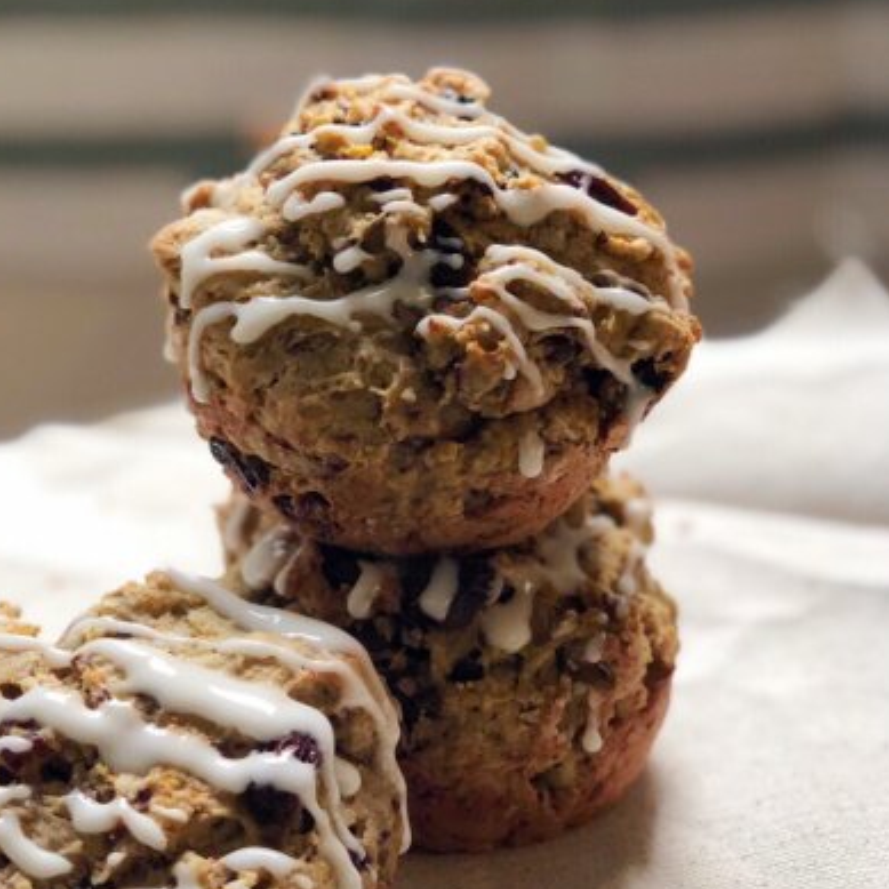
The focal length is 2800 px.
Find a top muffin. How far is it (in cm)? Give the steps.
Location: (419, 318)
Edges: (167, 291), (693, 341)
Size in the image = √((693 - 167)² + (341 - 291)²) = 528 px
Actual size ≈ 7.4 cm
Distance = focal length × actual size / size in the image = 2800 × 7.4 / 528 = 39.2 cm
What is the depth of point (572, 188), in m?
0.40
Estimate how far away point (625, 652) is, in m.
0.42
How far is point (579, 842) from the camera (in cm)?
43.2
